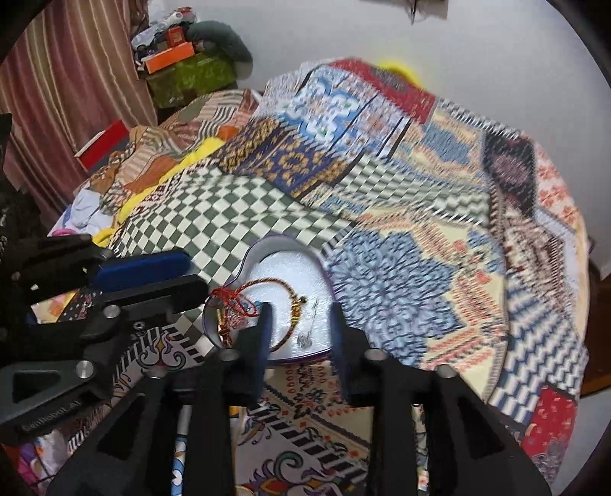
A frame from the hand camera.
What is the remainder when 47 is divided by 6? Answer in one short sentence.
The remainder is 5.
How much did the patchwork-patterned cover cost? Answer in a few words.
Can't tell from the photo.
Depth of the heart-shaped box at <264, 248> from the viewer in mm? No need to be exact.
188
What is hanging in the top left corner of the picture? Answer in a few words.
A curtain.
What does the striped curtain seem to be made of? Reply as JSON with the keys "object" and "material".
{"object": "striped curtain", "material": "fabric"}
